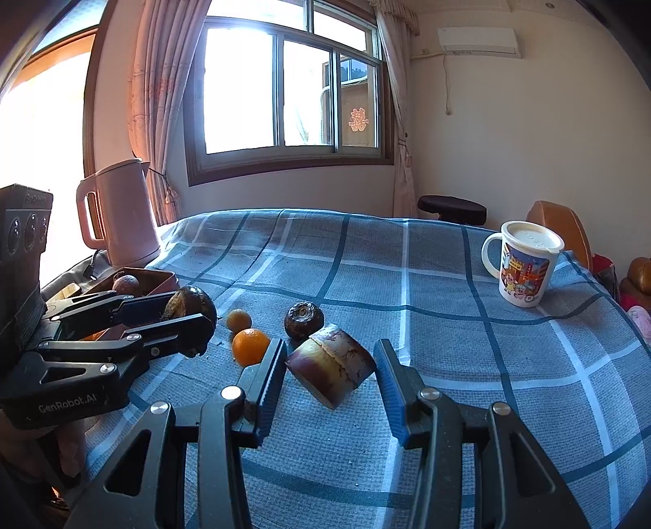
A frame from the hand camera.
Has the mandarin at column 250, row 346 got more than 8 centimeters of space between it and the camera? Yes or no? yes
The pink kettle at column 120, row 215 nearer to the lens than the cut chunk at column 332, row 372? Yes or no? no
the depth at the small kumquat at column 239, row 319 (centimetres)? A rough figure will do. 24
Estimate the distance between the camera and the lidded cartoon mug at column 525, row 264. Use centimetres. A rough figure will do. 24
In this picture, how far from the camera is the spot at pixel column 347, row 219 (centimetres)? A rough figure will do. 43
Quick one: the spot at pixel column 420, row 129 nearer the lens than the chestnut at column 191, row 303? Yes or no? no
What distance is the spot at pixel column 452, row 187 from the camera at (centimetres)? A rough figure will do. 210
